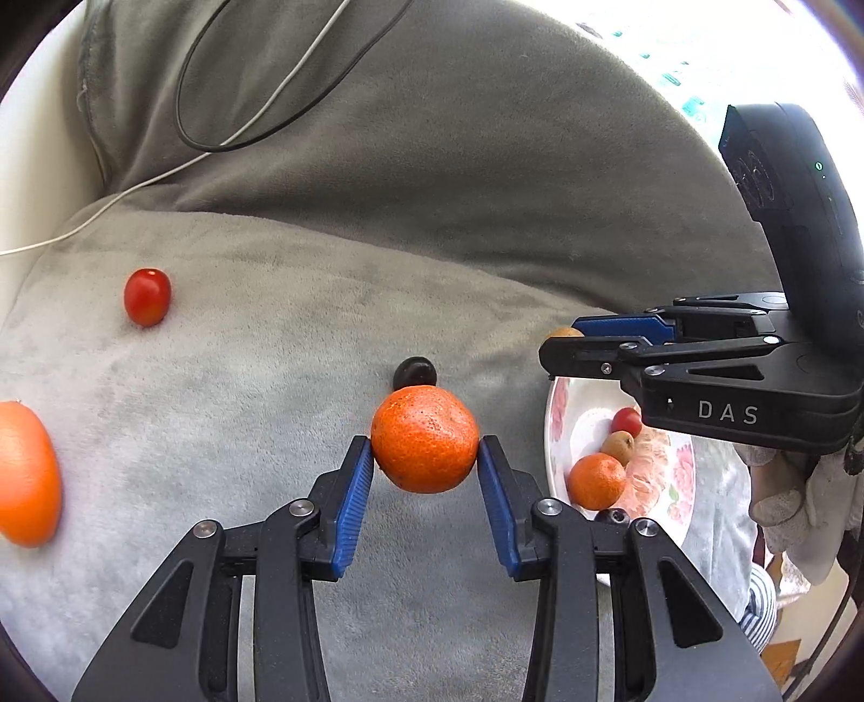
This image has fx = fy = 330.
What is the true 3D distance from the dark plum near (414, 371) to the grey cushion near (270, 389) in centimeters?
around 7.6 cm
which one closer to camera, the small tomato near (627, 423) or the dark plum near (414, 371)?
the dark plum
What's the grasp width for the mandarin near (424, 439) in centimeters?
around 3.7 cm
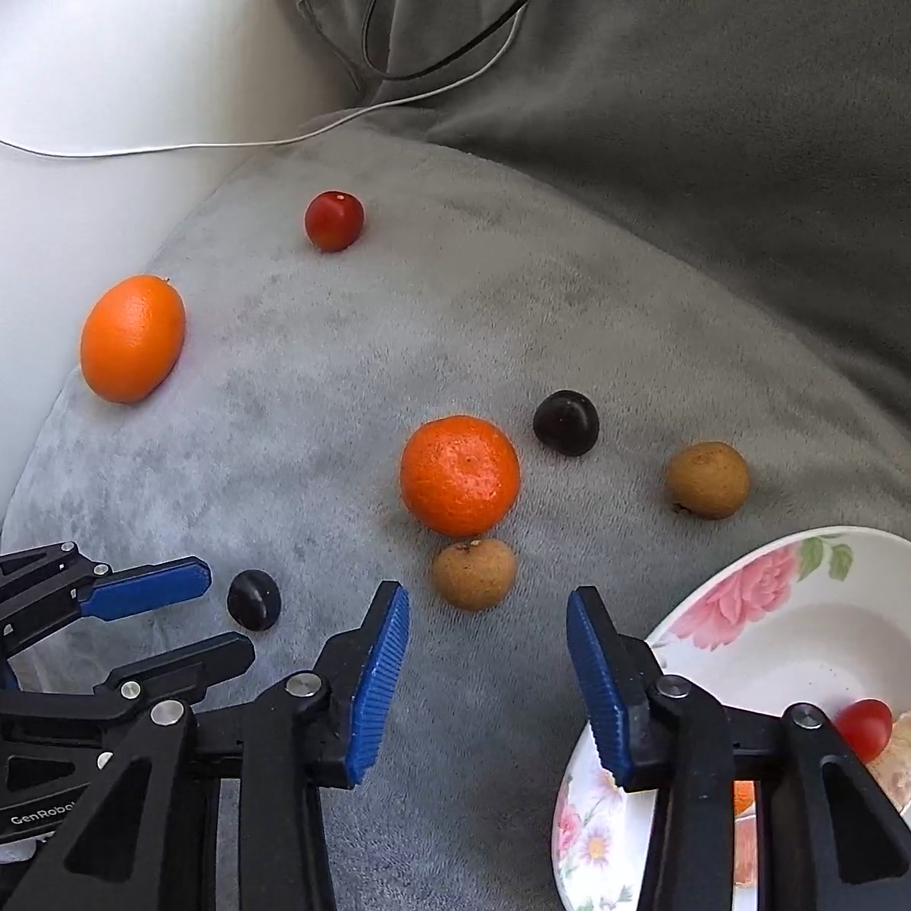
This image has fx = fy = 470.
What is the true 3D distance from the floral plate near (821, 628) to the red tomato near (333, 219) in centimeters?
around 27.8 cm
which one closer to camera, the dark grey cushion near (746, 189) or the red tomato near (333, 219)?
the dark grey cushion
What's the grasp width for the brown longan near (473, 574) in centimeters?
around 2.9 cm
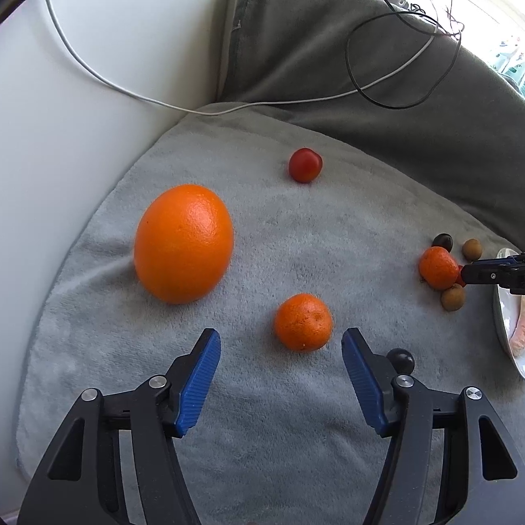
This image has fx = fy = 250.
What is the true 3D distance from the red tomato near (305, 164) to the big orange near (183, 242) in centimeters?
around 14.1 cm
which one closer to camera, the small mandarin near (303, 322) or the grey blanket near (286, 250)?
the small mandarin
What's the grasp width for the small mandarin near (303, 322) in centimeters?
around 3.6 cm
